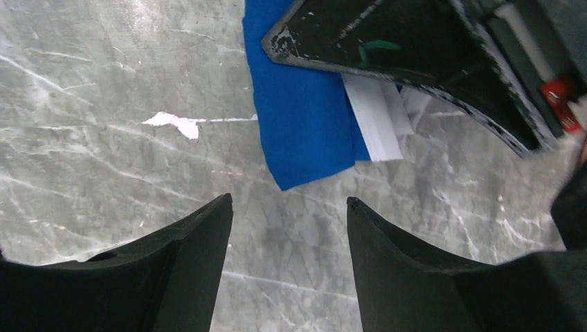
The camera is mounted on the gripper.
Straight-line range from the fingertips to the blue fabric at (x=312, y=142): 0.04 metres.
